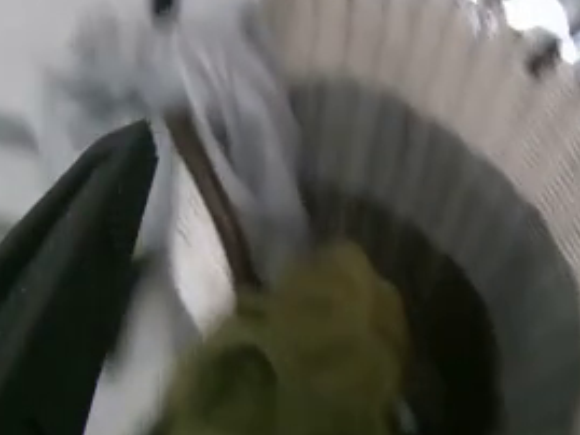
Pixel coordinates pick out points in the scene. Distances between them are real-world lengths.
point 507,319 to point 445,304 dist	3.8 in
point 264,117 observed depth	17.0 in
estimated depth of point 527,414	24.6 in
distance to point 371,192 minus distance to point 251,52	11.9 in
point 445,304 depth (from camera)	30.9 in
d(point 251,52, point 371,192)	13.3 in
